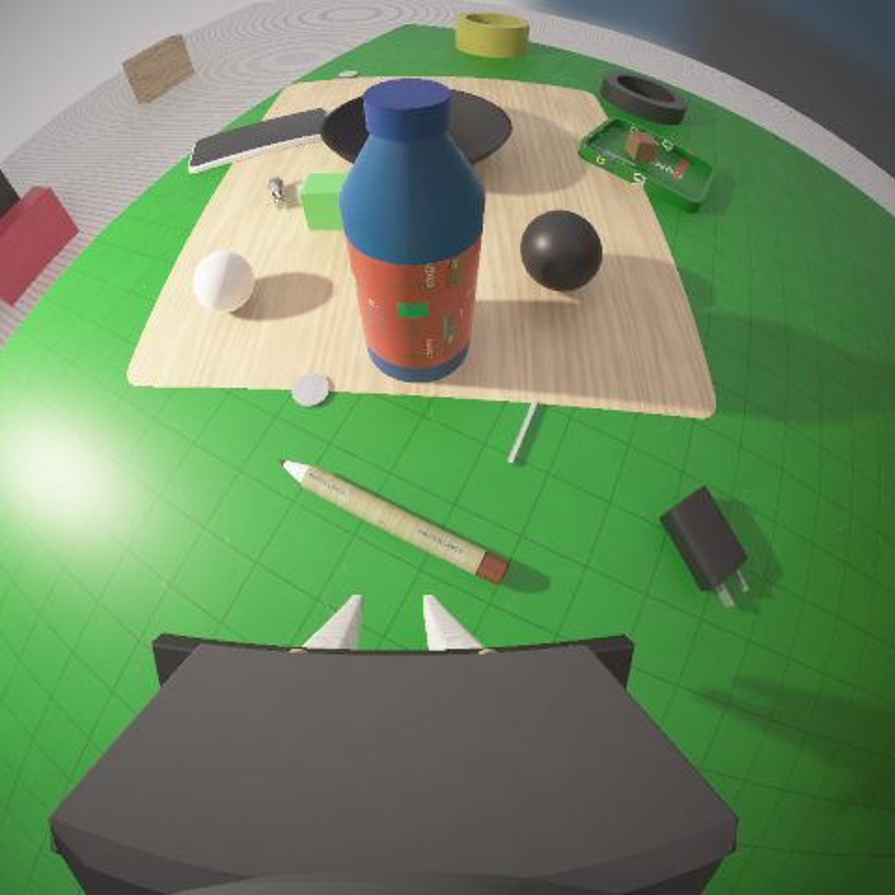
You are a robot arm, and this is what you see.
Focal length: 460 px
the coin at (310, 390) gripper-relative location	4.5 cm left; 7.4 cm up; 11.6 cm forward
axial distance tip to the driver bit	9.5 cm
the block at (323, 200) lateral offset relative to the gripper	4.8 cm left
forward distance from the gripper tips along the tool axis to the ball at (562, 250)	9.9 cm
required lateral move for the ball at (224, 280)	left
